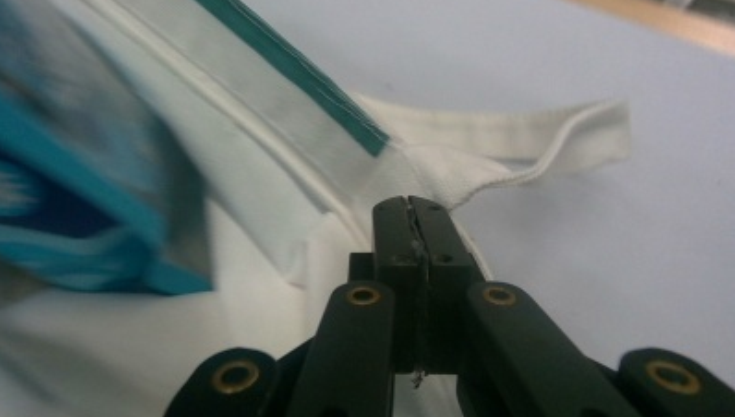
far object the pouch at (x=65, y=172) vs the spot at (x=608, y=200):
the spot at (x=608, y=200)
camera range to the spot at (x=451, y=275):
8 centimeters
lens-to-spot at (x=678, y=264) distance:
17 centimeters
distance camera to the spot at (x=410, y=213):
11 centimeters
the spot at (x=285, y=275) distance from viewpoint:
16 centimeters
the spot at (x=577, y=209) z-depth:
18 centimeters
the pouch at (x=65, y=172) ↔ the spot at (x=678, y=264) distance:
22 centimeters
camera-to-spot at (x=468, y=17) distance:
26 centimeters
